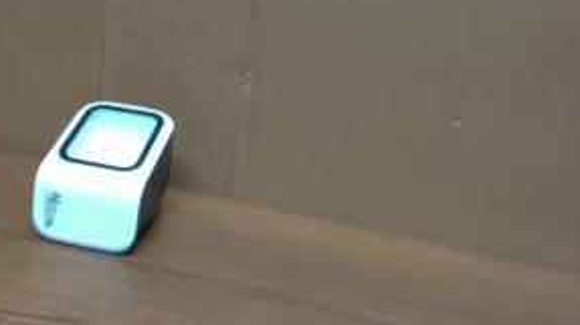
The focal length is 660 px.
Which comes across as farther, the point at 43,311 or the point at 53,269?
the point at 53,269

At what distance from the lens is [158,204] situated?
0.613 meters

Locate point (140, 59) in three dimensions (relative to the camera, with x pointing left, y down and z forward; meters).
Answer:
(0.148, -0.100, 0.643)

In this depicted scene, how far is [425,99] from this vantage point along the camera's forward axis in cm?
59.4

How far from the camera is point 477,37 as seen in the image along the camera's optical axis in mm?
570

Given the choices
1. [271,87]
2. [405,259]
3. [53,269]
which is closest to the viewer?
[53,269]

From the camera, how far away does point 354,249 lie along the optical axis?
59.0 cm

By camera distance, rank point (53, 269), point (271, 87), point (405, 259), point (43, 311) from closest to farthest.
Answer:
point (43, 311) < point (53, 269) < point (405, 259) < point (271, 87)

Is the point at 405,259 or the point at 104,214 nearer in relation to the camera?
the point at 104,214

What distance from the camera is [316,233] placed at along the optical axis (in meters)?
0.607

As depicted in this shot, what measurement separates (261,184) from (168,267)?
6.63 inches

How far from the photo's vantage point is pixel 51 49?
2.172ft

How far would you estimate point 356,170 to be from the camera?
0.626 metres

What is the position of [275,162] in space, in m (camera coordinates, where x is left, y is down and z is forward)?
(0.015, 0.001, 0.642)

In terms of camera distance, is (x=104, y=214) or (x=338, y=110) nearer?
(x=104, y=214)

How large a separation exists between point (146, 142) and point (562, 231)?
0.372 metres

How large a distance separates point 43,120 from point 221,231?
0.252 meters

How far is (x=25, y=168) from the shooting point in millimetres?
653

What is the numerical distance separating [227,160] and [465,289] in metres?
0.256

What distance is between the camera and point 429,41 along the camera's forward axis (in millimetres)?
580

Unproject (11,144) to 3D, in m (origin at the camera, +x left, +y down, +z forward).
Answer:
(0.311, -0.020, 0.708)

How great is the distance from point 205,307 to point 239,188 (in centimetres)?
21.0

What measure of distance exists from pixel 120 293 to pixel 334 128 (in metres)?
0.259
